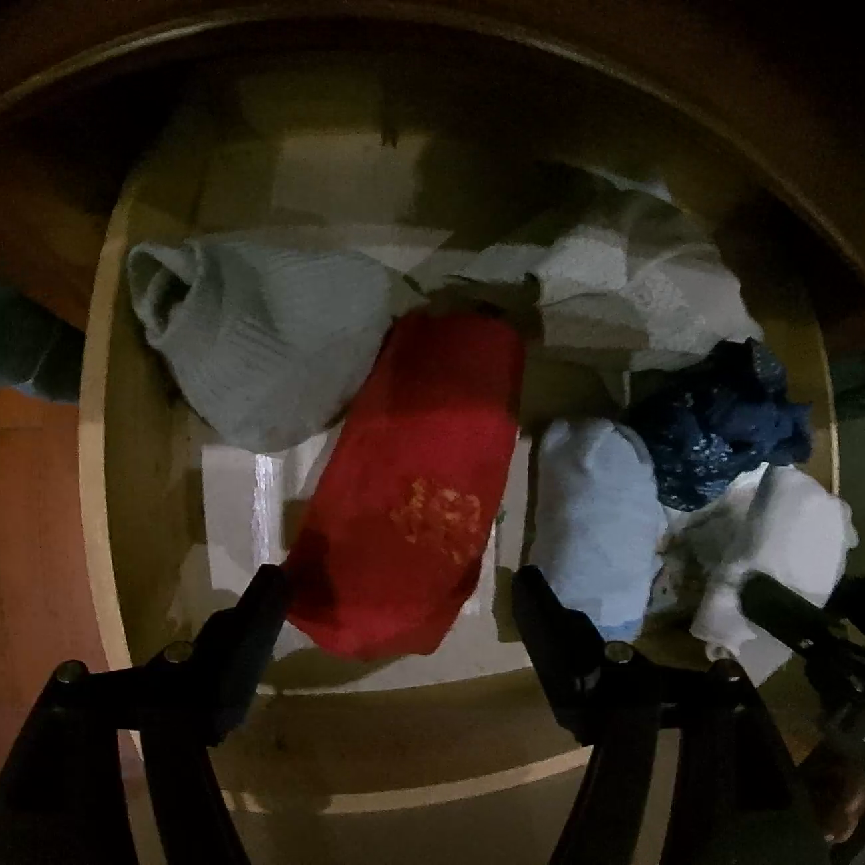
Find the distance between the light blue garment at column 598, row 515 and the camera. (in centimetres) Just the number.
14.0
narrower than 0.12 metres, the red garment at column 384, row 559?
Yes
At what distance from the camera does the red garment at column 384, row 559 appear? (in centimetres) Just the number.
12.9
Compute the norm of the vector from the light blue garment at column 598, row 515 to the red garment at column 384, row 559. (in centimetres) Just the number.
8.1
